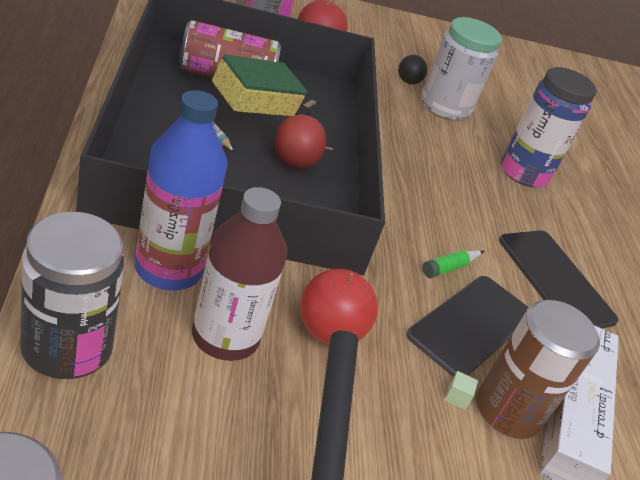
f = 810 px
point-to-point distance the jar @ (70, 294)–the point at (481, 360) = 0.402m
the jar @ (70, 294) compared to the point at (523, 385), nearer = the jar @ (70, 294)
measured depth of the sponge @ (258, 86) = 0.879m
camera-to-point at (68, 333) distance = 0.619m
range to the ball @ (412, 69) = 1.165m
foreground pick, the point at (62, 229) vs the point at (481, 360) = the point at (62, 229)
